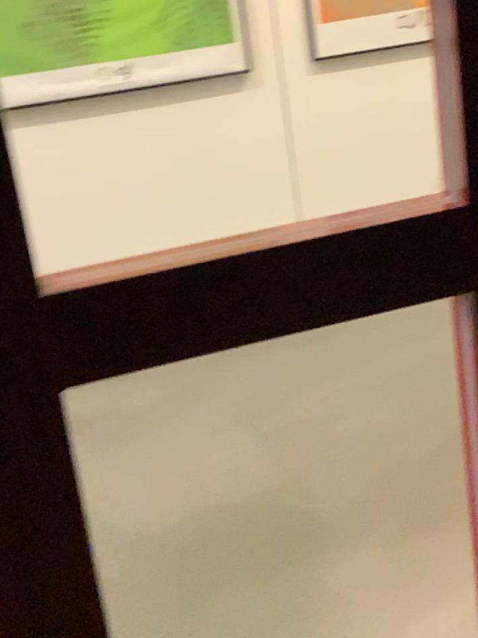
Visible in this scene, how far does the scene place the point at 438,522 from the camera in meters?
2.56

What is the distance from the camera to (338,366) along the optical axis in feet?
11.0

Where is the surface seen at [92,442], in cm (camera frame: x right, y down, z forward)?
(-41, 34, 309)

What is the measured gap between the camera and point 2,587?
102 cm

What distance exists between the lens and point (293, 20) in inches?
143

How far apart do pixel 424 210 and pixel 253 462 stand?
6.32 feet

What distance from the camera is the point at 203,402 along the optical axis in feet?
10.6

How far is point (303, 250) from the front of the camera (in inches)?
39.1

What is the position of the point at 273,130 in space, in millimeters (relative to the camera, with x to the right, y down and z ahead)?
(121, -667, 3742)

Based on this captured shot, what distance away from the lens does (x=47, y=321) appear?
0.95 metres

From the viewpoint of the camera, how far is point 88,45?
11.3ft

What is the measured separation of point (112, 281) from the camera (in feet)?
3.20

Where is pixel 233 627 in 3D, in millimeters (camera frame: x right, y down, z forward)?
(-9, 631, 2263)
